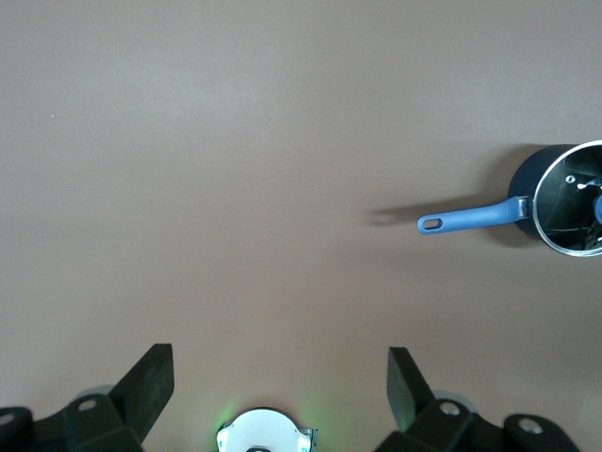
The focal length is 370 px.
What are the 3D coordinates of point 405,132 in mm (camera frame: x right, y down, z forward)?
(166, -159, 592)

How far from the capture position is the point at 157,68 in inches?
22.62

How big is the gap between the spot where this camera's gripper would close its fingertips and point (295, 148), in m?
0.48

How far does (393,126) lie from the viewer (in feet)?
1.94

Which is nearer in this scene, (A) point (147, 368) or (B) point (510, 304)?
(A) point (147, 368)

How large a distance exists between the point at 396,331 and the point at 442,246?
0.587ft

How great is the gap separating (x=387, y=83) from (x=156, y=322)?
22.87 inches

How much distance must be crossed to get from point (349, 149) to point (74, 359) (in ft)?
2.13

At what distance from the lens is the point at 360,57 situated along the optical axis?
1.860ft

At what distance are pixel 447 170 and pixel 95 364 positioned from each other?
0.74 metres

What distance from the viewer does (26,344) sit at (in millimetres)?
689

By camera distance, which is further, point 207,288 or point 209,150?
point 207,288

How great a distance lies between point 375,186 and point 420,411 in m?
0.52

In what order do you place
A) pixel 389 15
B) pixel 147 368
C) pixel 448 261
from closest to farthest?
pixel 147 368, pixel 389 15, pixel 448 261

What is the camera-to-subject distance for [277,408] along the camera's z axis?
71.3 centimetres

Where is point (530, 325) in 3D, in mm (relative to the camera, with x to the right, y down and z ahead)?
(416, 175, 665)

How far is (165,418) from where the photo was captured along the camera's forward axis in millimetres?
723

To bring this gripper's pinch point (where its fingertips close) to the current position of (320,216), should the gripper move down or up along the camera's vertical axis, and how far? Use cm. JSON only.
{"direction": "up", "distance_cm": 8.6}

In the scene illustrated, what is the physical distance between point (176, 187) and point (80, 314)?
31.0cm

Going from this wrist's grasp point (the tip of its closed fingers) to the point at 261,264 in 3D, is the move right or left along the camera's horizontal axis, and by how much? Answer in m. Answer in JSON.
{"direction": "left", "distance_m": 0.064}

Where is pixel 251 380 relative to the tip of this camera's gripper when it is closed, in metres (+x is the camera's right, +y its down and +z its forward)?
(-0.091, 0.228, 0.536)

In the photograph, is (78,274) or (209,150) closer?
(209,150)

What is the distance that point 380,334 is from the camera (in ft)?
2.21

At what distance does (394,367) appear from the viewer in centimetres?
13.8

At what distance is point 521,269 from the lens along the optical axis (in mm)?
642

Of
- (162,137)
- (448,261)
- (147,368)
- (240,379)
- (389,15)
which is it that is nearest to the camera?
(147,368)

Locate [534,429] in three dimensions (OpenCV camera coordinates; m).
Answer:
(0.060, 0.052, 0.094)
